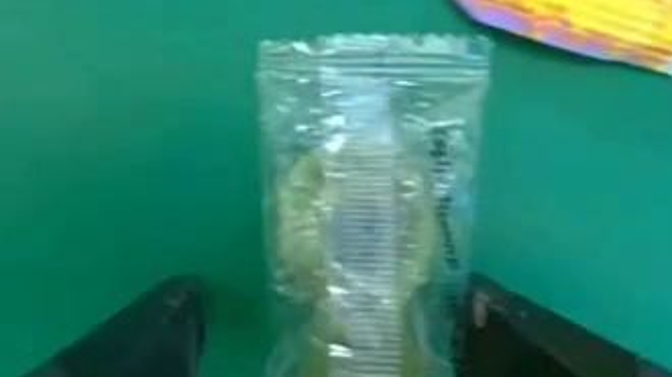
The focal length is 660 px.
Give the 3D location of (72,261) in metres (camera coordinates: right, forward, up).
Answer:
(-0.042, 0.101, -0.012)

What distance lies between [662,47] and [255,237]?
0.237ft

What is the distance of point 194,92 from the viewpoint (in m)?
0.105

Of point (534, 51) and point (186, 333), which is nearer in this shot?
point (186, 333)

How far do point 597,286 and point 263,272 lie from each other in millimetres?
57

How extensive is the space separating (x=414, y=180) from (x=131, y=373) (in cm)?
4.9

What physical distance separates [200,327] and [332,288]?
0.076ft

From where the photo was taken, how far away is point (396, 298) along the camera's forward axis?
97 mm

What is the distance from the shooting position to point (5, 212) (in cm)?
9.9

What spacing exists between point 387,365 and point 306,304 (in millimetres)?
15

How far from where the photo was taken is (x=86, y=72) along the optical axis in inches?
4.00

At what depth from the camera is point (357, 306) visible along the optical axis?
0.316ft

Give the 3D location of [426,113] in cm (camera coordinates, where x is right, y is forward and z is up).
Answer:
(1.3, 9.9, 1.1)

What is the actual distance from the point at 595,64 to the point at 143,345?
0.286 ft

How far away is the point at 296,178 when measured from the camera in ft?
0.319

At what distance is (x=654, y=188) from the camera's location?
0.119 m

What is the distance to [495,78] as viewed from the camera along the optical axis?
11.4 cm

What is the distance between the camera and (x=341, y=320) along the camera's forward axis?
96mm

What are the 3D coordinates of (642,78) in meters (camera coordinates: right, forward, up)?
(0.051, 0.119, 0.019)
